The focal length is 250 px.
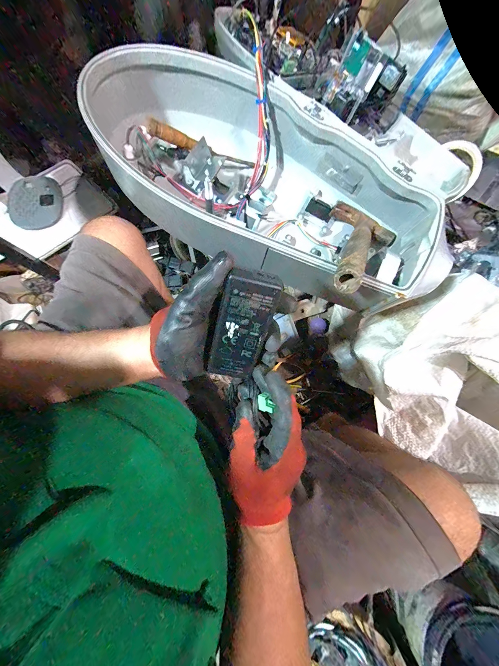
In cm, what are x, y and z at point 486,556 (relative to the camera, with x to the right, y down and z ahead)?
(64.6, 60.8, 67.0)

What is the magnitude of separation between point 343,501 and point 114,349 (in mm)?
326

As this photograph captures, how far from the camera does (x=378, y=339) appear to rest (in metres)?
0.533

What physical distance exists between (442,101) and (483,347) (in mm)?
843

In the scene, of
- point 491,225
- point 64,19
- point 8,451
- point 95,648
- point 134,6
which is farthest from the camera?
point 491,225

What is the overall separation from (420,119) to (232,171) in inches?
28.22

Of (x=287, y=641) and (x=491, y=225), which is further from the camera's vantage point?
(x=491, y=225)

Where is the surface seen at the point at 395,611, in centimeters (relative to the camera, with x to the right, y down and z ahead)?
(36.5, 69.4, 61.3)

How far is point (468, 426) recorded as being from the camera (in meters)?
0.435

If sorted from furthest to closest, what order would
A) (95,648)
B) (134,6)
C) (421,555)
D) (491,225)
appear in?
1. (491,225)
2. (134,6)
3. (421,555)
4. (95,648)

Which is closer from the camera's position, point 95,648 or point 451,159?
point 95,648

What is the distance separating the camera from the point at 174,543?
0.287 meters

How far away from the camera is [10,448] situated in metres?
0.244

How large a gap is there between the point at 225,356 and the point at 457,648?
0.968m

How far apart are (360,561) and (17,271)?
1.048 metres

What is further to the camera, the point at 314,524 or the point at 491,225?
the point at 491,225

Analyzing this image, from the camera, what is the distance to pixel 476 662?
0.557 meters

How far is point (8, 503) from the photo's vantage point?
0.236 meters

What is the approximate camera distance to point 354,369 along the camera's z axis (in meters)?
0.734

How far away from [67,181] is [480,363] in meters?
1.137

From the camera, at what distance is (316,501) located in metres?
0.302

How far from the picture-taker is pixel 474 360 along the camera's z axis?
366 mm

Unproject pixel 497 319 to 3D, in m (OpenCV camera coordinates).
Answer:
(0.445, -0.024, 0.441)
